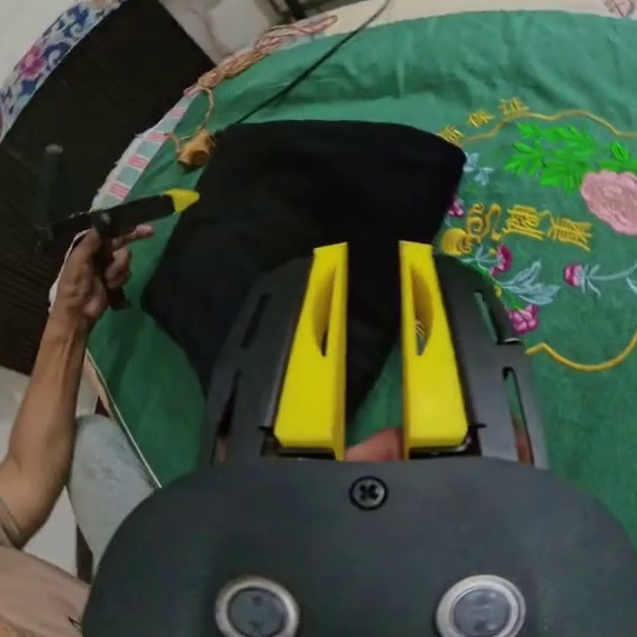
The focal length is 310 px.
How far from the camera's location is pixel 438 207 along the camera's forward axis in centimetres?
25.0

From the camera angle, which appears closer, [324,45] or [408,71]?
[408,71]

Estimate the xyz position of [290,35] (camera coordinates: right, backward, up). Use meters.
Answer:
(-0.113, -0.626, 0.745)

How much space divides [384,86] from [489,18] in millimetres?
209

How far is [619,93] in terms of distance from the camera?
170 mm

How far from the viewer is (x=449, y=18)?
31.7 centimetres

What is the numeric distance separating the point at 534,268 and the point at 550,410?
111 millimetres

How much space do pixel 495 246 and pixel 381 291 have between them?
10.5cm

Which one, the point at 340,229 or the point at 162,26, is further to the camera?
the point at 162,26

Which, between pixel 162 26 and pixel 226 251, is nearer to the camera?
pixel 226 251

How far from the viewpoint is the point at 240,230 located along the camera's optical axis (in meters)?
0.335

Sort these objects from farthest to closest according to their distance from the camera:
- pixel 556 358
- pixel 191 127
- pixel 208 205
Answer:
pixel 191 127, pixel 208 205, pixel 556 358

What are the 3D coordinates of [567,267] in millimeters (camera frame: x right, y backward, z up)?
(191, -191, 33)

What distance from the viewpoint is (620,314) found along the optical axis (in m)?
0.160

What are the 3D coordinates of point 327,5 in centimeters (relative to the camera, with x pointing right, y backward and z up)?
(-3.0, -85.6, 123.5)

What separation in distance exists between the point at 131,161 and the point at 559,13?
1.131 m

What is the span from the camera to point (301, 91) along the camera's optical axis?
478 millimetres

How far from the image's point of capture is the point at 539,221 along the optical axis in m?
0.210

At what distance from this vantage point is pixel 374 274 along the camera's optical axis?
25.8cm

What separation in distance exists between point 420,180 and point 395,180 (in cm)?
2.3

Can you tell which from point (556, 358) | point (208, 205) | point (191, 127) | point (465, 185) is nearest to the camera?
point (556, 358)

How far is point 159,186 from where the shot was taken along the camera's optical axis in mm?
682

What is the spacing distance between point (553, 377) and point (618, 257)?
11.0 centimetres
